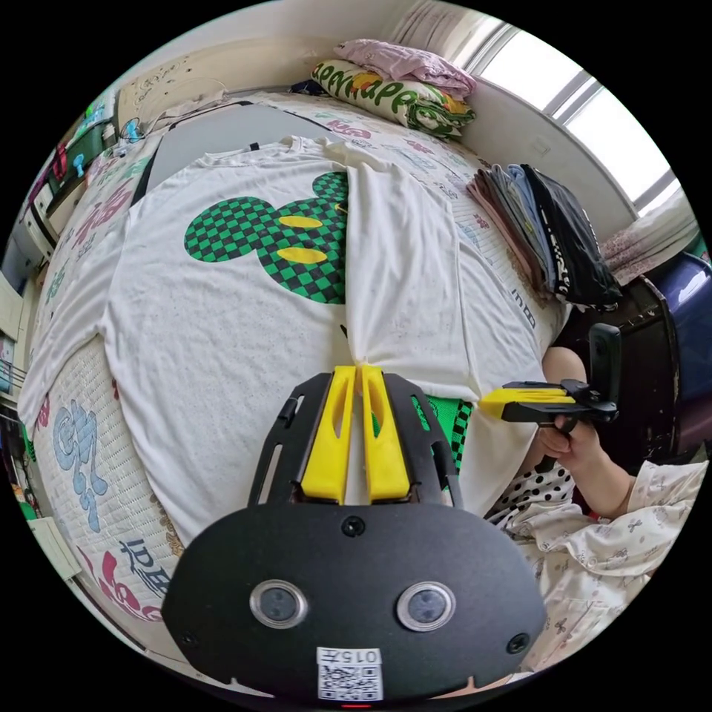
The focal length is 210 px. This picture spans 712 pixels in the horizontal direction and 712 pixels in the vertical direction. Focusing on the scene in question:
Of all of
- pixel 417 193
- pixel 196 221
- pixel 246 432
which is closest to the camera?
pixel 246 432

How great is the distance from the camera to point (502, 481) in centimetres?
30.1

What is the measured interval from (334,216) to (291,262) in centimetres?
14.0

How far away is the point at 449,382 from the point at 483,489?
20.1cm

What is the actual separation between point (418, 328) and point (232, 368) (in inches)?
10.61

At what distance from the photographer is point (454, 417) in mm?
292

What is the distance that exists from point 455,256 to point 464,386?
28.3cm

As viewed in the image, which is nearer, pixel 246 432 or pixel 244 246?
pixel 246 432

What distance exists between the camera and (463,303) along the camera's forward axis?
0.355 meters

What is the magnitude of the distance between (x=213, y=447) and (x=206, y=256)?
0.285 metres

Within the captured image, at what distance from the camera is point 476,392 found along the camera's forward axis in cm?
31.0

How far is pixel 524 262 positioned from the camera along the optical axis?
52.8 cm

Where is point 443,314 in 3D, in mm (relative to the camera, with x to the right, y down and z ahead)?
(147, -83, 336)

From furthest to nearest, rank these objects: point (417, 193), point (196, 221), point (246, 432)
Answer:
point (417, 193) > point (196, 221) > point (246, 432)

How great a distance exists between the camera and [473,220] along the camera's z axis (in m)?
0.515

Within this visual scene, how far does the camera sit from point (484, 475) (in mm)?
288

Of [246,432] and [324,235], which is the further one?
[324,235]

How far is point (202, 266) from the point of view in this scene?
0.250 m

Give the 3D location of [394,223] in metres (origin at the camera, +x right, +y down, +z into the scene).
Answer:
(0.073, -0.278, 0.359)

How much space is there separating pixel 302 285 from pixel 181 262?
0.217m

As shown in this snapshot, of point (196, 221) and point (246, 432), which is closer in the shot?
point (246, 432)

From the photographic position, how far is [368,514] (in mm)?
50

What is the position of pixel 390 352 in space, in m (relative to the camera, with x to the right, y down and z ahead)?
(0.048, -0.016, 0.302)
